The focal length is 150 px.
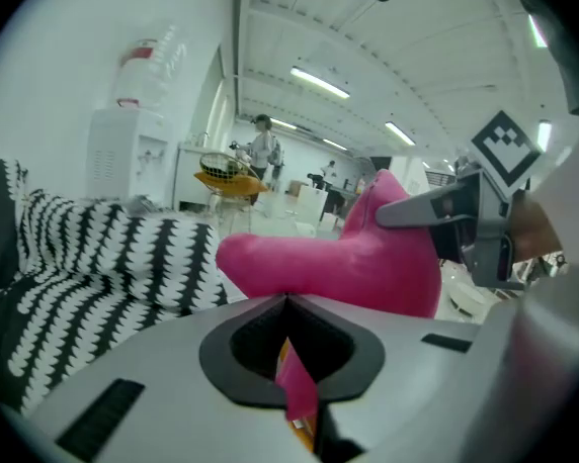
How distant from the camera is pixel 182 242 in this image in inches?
9.83

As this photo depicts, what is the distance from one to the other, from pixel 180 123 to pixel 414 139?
5428 mm

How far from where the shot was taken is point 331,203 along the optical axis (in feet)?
9.486

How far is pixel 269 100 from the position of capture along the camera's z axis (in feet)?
11.643

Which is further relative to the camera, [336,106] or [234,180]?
[336,106]

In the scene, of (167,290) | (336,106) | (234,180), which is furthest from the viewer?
(336,106)

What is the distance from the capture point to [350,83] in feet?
6.816

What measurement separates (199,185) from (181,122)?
2.208 ft

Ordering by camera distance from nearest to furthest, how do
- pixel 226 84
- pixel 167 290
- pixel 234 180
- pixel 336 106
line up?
1. pixel 167 290
2. pixel 234 180
3. pixel 226 84
4. pixel 336 106

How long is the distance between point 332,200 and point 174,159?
2.579 metres

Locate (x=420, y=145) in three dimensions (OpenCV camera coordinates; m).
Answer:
(4.017, -2.587, 3.376)

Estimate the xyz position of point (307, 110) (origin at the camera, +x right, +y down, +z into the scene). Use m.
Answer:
(0.520, -3.574, 3.751)

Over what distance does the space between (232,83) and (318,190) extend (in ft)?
11.349

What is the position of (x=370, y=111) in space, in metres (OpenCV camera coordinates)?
(2.012, -2.928, 2.858)

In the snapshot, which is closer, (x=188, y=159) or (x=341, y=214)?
(x=188, y=159)

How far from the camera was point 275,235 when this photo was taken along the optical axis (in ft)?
5.980

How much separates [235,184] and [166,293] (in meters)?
0.949

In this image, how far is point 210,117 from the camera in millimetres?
2195

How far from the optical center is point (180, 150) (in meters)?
1.219

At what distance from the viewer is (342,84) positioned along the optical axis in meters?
2.187

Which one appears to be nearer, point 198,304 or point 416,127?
point 198,304

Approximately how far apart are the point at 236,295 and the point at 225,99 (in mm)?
4024

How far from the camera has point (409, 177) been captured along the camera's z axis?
419.1 centimetres
